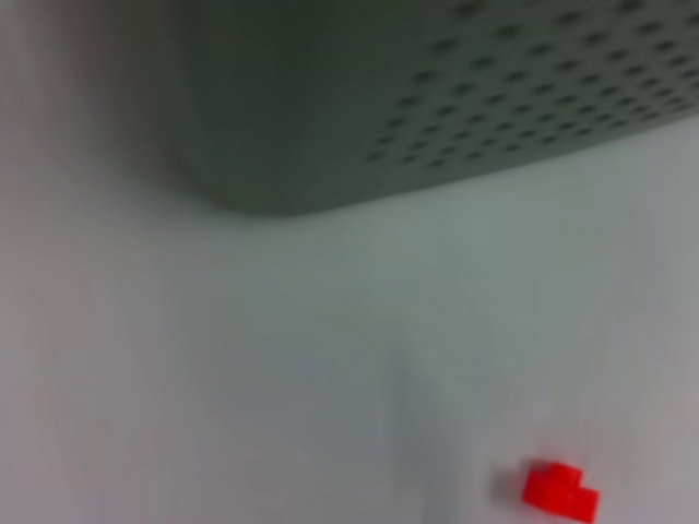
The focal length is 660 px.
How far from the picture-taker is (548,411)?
210mm

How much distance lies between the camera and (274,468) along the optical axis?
19.6 centimetres

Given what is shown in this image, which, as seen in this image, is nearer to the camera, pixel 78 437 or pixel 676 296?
pixel 78 437

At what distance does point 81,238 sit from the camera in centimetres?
20.0

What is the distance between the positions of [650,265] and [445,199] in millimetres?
72

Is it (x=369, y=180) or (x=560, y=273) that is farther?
(x=560, y=273)

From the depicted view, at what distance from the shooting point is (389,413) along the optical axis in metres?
0.203

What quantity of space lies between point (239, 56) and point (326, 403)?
12.6 centimetres

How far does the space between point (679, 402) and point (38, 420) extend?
196 millimetres

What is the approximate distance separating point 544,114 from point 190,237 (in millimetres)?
109

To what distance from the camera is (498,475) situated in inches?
8.05

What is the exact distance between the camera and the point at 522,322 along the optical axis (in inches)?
8.40

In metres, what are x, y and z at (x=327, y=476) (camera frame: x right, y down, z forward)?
(-0.005, 0.062, 0.198)

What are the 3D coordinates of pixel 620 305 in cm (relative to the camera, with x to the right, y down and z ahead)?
(9.1, 1.3, 21.9)

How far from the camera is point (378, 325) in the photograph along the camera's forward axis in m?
0.207

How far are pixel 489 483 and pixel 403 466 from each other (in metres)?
0.027

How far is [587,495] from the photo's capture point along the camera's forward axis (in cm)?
20.2

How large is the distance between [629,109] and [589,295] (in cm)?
7.1

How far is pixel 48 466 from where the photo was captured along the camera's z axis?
18.9 cm

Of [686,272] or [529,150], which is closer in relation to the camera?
[529,150]

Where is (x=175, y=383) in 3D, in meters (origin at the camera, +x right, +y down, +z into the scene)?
(-0.049, 0.035, 0.197)
